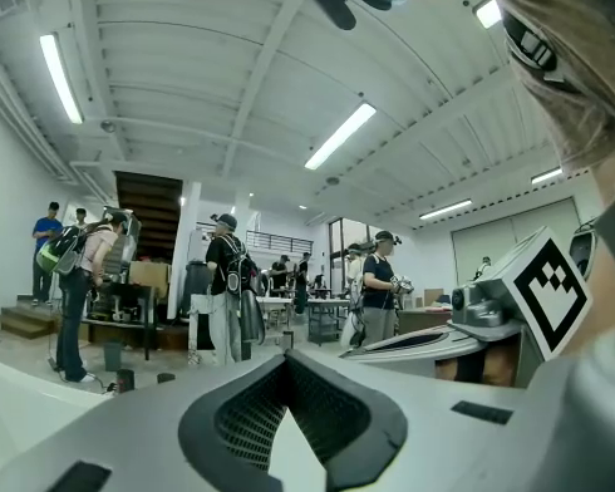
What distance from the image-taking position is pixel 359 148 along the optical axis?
259.4 cm

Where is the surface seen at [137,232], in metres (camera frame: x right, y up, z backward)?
(-2.857, 0.261, -2.484)

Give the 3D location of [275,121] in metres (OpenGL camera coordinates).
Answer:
(-0.368, 1.556, -2.100)

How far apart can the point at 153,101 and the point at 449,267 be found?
6.986 m

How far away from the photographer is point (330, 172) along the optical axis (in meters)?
3.179

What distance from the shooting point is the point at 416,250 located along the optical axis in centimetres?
553.7

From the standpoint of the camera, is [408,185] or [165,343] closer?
[165,343]

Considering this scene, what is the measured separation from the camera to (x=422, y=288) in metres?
5.298

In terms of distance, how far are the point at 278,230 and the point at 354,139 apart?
3.144 metres

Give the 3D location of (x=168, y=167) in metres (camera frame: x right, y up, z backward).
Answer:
(-2.113, 1.255, -2.382)

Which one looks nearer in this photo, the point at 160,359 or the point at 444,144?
the point at 160,359

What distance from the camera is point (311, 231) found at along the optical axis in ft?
17.928

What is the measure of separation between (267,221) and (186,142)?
2934 mm

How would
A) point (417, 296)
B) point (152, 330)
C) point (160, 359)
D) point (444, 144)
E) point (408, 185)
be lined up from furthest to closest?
point (417, 296) → point (408, 185) → point (444, 144) → point (152, 330) → point (160, 359)

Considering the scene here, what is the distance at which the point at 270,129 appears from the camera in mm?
2229

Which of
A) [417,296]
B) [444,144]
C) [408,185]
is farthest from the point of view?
[417,296]

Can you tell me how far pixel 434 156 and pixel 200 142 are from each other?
138.60 inches

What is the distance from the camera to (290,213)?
5.277m

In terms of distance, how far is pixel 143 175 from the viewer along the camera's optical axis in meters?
2.563

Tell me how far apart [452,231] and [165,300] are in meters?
6.828

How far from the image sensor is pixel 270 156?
8.979 feet

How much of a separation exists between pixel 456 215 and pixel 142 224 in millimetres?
7596

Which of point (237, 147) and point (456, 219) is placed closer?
point (237, 147)
